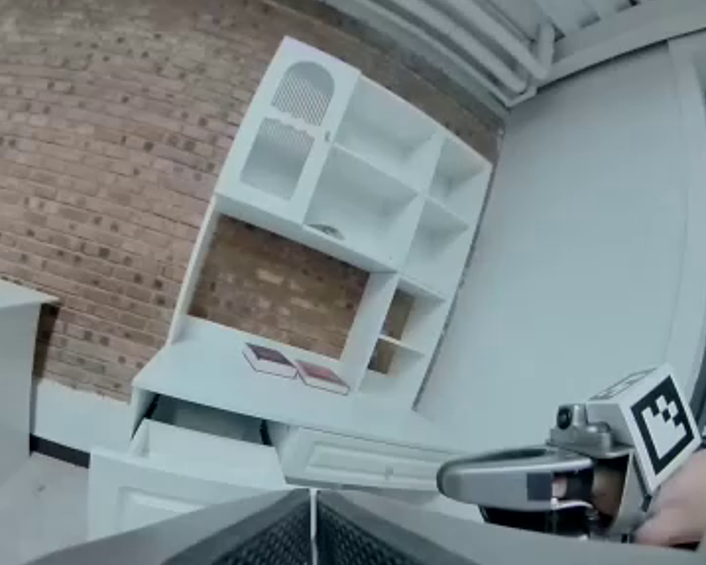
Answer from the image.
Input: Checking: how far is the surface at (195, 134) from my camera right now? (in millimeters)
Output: 1139 mm.
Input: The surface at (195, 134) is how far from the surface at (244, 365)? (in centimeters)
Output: 99.1 cm.
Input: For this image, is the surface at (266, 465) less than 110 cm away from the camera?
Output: Yes.
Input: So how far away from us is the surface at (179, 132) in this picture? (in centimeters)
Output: 111.0 cm.
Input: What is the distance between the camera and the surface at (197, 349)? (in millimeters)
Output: 916 mm.
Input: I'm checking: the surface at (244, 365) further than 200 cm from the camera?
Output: No.
